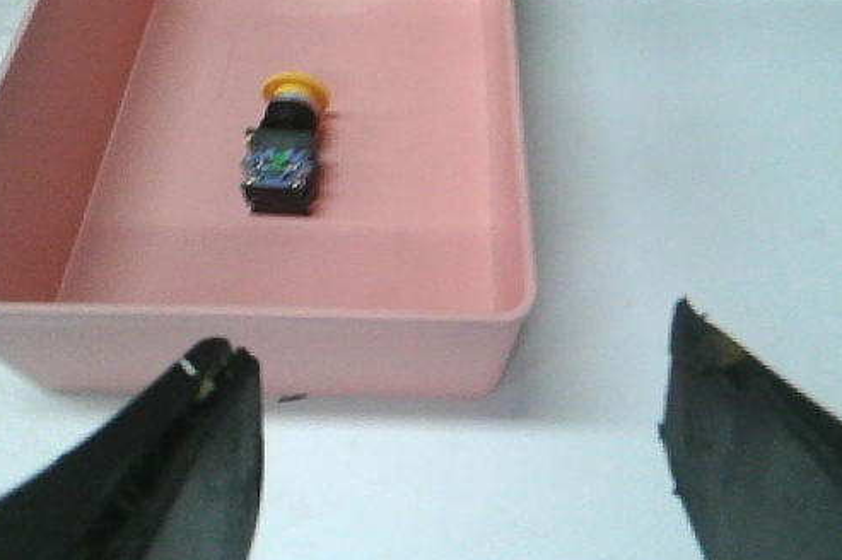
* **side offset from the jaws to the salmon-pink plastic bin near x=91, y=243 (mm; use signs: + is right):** -189
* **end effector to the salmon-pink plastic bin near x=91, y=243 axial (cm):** 30
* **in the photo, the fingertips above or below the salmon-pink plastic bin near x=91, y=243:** below
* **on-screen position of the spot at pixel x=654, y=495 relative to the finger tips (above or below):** below
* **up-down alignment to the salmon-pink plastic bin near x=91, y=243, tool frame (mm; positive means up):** -125
